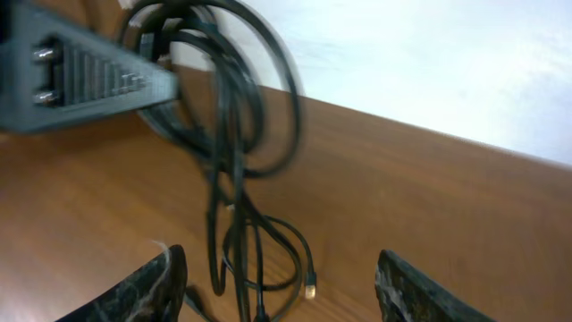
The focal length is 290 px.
range to the spot at (414, 241): 44 centimetres
estimated depth of the spot at (382, 129): 62 centimetres
depth to the spot at (556, 199): 46 centimetres
